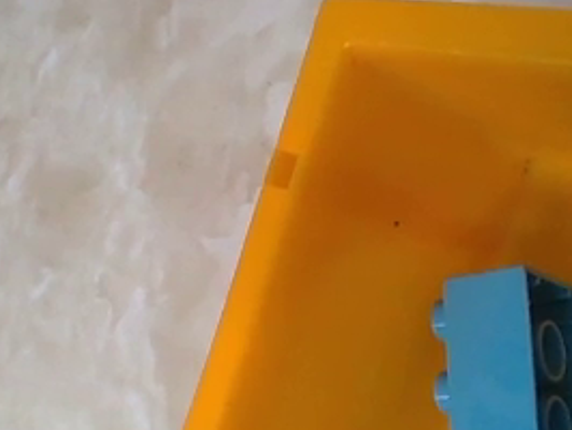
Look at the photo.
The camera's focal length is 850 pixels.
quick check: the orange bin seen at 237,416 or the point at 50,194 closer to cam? the orange bin seen at 237,416
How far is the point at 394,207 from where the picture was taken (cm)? 17.9 cm
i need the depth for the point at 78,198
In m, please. 0.345 m
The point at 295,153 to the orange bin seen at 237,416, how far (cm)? 5.1 cm
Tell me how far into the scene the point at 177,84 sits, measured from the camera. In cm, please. 31.9 cm
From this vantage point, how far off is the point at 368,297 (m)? 0.180 m
